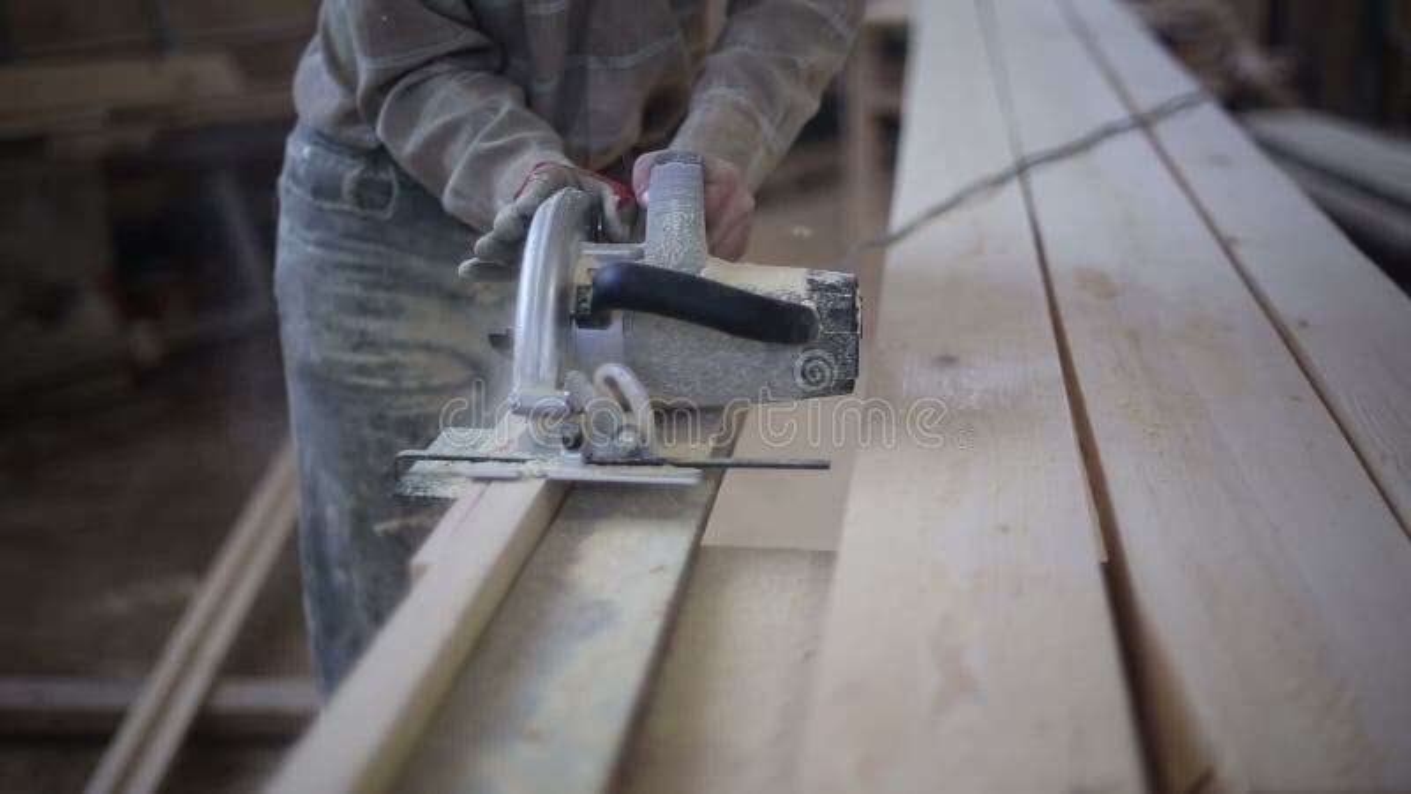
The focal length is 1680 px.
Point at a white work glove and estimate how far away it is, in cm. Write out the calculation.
Position in the image: (540, 193)
Endpoints: (475, 242), (628, 187)
Size in the image = √((628 − 475)² + (242 − 187)²) = 163 px
Real size ≈ 10.6 cm
Distance = focal length × real size ÷ size in the image = 1680 × 10.6 ÷ 163 = 109.3 cm
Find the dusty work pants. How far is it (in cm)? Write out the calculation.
Position in the image: (371, 371)
Endpoints: (328, 689), (376, 154)
Size in the image = √((376 − 328)² + (689 − 154)²) = 537 px
Real size ≈ 45.7 cm
Distance = focal length × real size ÷ size in the image = 1680 × 45.7 ÷ 537 = 143.0 cm
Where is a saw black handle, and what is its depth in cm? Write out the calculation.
Position in the image: (701, 302)
Endpoints: (593, 279), (817, 329)
Size in the image = √((817 − 593)² + (329 − 279)²) = 230 px
Real size ≈ 13.5 cm
Distance = focal length × real size ÷ size in the image = 1680 × 13.5 ÷ 230 = 98.6 cm
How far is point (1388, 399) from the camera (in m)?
1.094
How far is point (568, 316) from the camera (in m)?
1.007
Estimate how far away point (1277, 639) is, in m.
0.846
